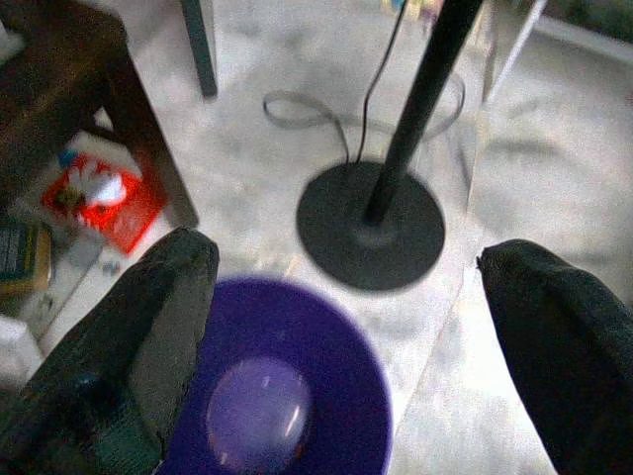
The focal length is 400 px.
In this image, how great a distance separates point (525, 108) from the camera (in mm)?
942

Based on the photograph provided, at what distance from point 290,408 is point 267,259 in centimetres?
26.4

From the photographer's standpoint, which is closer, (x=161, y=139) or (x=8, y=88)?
(x=8, y=88)

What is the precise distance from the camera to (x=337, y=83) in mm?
925

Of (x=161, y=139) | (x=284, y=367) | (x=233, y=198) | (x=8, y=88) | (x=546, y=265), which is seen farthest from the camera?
(x=233, y=198)

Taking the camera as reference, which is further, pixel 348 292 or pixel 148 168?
pixel 348 292

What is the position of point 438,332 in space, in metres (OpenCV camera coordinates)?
(0.227, 0.169, 0.723)

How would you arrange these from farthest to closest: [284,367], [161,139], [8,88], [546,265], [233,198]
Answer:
[233,198]
[284,367]
[161,139]
[8,88]
[546,265]

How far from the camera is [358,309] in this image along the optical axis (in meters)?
0.727

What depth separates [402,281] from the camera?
2.433 ft

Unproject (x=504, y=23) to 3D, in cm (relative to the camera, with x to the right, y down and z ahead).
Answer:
(51.6, -59.2, 105.4)

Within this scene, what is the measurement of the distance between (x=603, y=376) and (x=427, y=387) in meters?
0.682

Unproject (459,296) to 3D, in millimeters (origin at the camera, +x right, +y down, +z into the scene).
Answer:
(277, 108, 754)

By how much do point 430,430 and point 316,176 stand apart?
1.683 ft

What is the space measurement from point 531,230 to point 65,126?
0.833 meters

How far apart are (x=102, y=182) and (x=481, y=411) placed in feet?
2.468

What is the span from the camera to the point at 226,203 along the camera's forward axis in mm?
786

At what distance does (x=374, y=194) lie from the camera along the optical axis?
71.4 centimetres

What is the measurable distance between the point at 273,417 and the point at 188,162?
20.46 inches

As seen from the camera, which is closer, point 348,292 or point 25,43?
point 25,43

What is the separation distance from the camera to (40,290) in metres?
0.675

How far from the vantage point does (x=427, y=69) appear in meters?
0.467

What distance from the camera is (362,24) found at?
101.1cm
